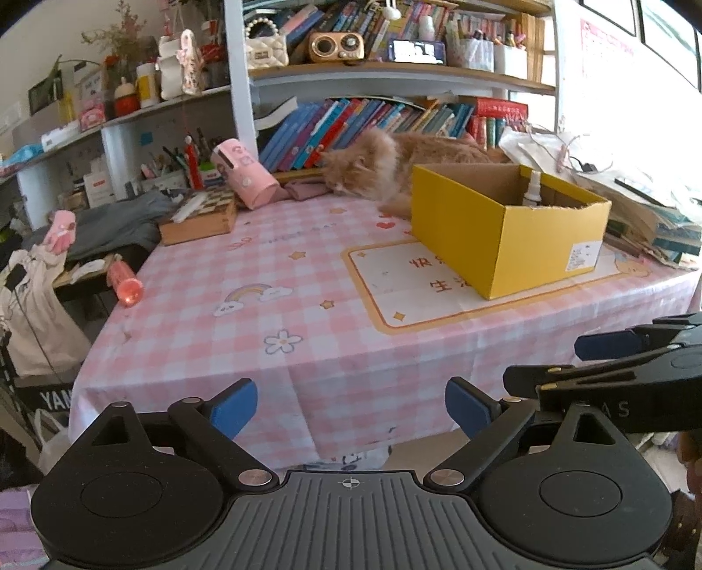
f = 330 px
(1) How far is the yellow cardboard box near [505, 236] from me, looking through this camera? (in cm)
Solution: 32.4 cm
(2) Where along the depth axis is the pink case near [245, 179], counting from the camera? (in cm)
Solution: 63.9 cm
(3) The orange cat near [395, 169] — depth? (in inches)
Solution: 26.8 in
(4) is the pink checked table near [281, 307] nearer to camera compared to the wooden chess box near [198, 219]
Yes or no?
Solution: Yes
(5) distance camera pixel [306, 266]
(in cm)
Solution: 46.2 cm
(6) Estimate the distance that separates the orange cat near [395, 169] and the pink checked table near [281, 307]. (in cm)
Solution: 45.8 cm
